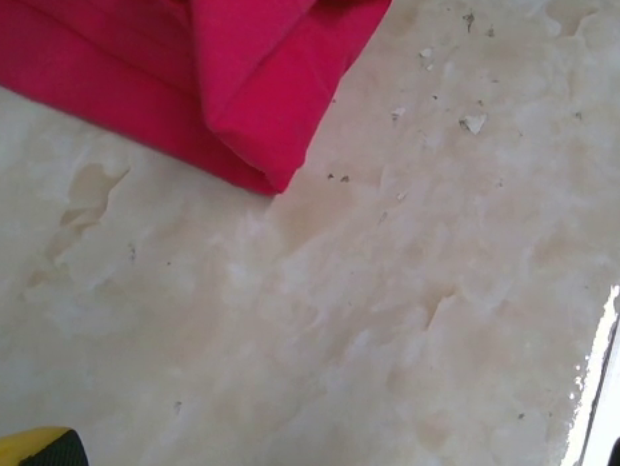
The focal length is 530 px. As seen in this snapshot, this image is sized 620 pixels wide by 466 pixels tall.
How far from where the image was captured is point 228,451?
0.228 meters

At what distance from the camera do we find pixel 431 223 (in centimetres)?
26.9

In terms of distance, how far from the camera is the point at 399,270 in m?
0.260

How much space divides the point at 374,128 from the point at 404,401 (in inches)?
5.91

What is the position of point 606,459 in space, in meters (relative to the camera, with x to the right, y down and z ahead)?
(0.129, 0.099, 0.214)

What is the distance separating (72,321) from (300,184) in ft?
0.436

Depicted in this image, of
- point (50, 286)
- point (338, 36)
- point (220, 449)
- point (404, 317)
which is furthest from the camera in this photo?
point (338, 36)

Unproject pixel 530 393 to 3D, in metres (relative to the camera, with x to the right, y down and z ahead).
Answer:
(0.100, 0.073, 0.229)

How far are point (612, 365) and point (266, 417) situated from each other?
16.2 cm

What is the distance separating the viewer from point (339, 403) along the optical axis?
23.3 centimetres

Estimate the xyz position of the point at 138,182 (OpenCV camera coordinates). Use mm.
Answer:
(-93, -27, 293)

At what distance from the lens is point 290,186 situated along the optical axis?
0.935 feet

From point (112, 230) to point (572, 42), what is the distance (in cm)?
29.0

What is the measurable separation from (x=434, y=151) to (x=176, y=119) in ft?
0.474

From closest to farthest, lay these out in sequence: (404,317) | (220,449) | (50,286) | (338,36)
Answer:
(220,449)
(404,317)
(50,286)
(338,36)

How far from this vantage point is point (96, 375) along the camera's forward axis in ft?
0.811

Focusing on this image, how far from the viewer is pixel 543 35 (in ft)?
1.051

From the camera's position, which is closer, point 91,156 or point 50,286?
point 50,286

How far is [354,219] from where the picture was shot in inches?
10.78

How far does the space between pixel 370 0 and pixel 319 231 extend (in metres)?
0.146

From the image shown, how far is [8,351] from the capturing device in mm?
255

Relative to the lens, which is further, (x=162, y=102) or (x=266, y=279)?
(x=162, y=102)

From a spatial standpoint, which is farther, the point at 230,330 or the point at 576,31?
the point at 576,31
